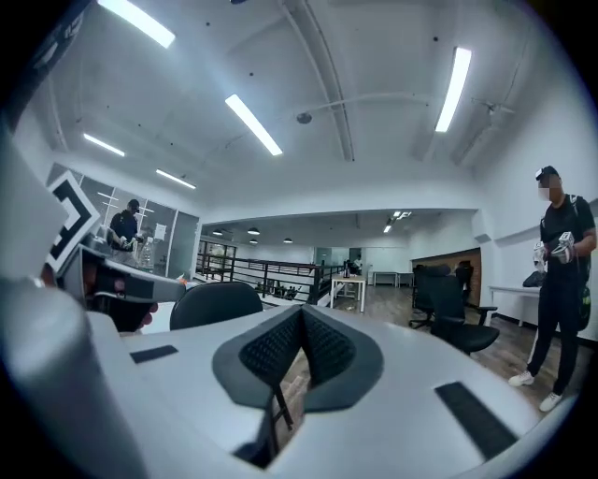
Where along the depth axis is the backrest near (x=213, y=304), counting from the camera in m? Use a full sentence.
=> The range from the camera to the backrest near (x=213, y=304) is 0.448 m.
If I'm looking through this camera, how far away is the surface at (x=224, y=297) in m? Use a full sentence.
=> From the lens, the surface at (x=224, y=297) is about 0.506 m away.
Determine the distance from the backrest near (x=213, y=304) to the surface at (x=211, y=311). [m] Use a full sentence.
=> The backrest near (x=213, y=304) and the surface at (x=211, y=311) are 0.026 m apart.
Which is the far one, the surface at (x=211, y=311) or the surface at (x=237, y=291)? Use a full sentence.
=> Comparing the surface at (x=211, y=311) with the surface at (x=237, y=291), the object at greater depth is the surface at (x=237, y=291).
Report the point-to-point distance between the surface at (x=237, y=291) and the surface at (x=224, y=297). [m] Use a full sentence.
=> The actual distance between the surface at (x=237, y=291) and the surface at (x=224, y=297) is close to 0.079 m.
